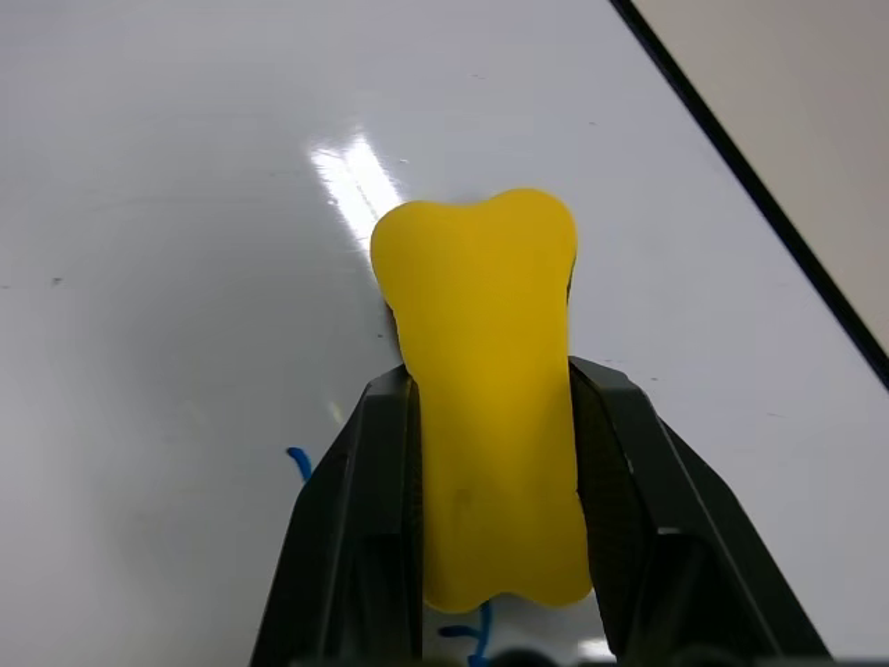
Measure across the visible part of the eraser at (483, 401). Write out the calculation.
Physical size ~ 6.5 cm
Opposite edges: (470, 205), (497, 594)
Size in the image = sqrt((497 - 470)**2 + (594 - 205)**2) = 390 px
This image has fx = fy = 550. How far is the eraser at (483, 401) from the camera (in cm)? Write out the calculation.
Distance = focal length * physical size / size in the image = 550 * 6.5 / 390 = 9.2 cm
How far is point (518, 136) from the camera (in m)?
0.130
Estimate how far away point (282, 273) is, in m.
0.121
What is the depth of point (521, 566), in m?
0.085
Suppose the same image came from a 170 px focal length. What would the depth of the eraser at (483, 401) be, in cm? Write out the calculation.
Distance = focal length * physical size / size in the image = 170 * 6.5 / 390 = 2.8 cm
